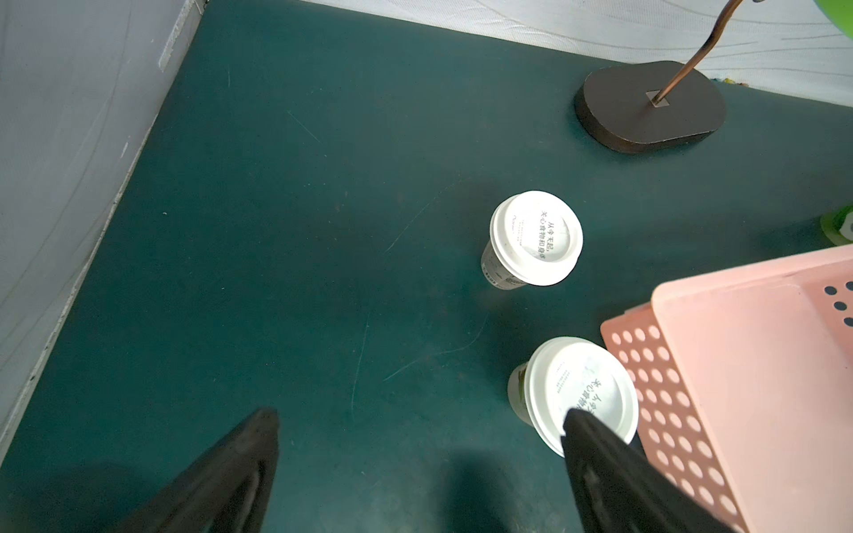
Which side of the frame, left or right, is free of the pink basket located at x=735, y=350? left
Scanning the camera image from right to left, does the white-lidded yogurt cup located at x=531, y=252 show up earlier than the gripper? yes
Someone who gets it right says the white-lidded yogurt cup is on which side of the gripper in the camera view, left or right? right
